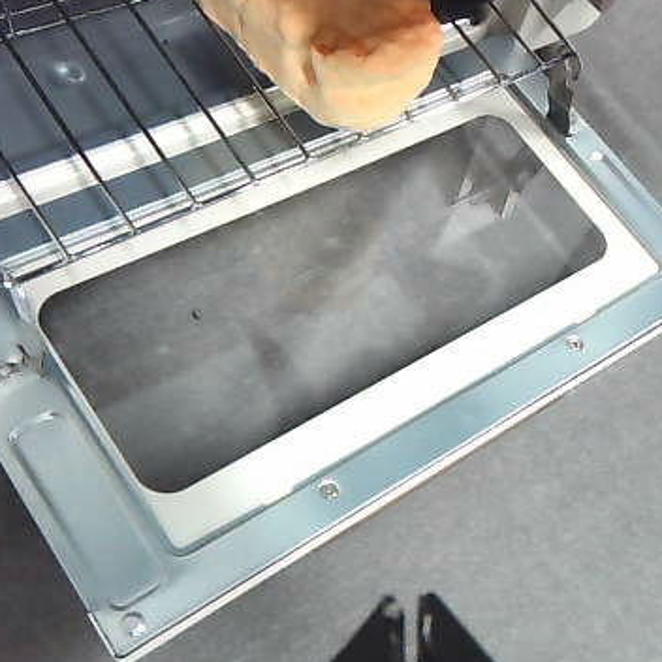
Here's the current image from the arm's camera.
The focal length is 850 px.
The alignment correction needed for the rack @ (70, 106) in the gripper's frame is 0.143 metres to the left and 0.068 metres up.
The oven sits 0.252 metres from the gripper's fingertips.
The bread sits 0.221 metres from the gripper's fingertips.
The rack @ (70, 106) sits 0.309 metres from the gripper's fingertips.
